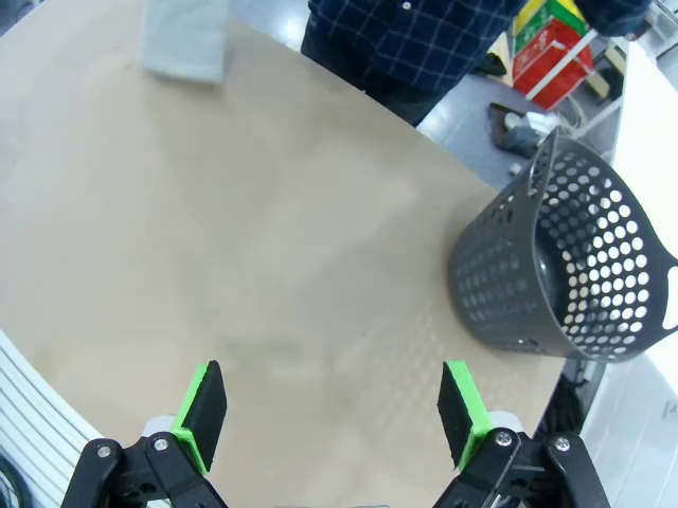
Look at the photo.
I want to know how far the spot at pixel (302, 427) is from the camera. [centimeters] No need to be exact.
Approximately 42 centimeters
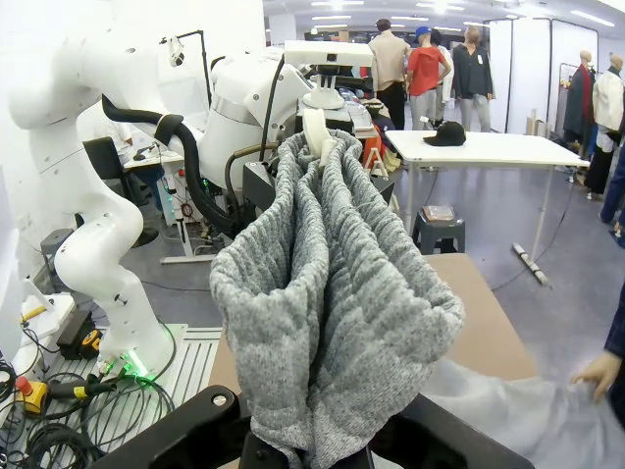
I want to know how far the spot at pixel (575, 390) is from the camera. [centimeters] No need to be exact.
Approximately 46 centimeters
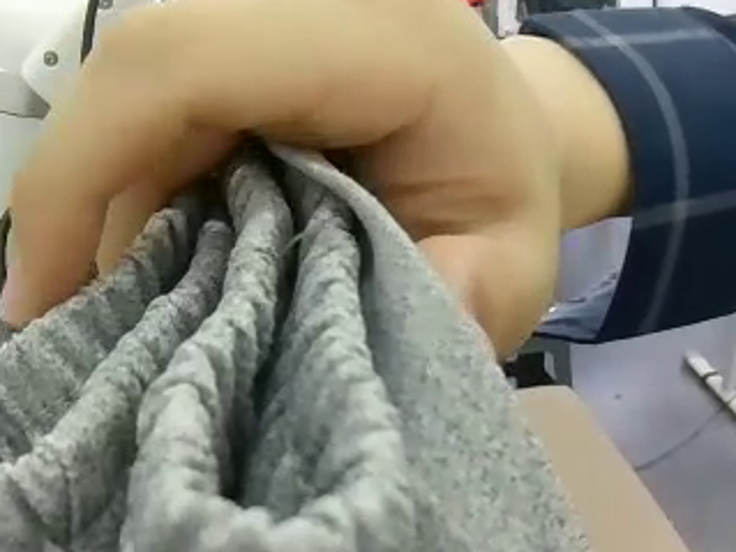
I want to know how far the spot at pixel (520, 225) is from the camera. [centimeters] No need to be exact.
Approximately 16 centimeters
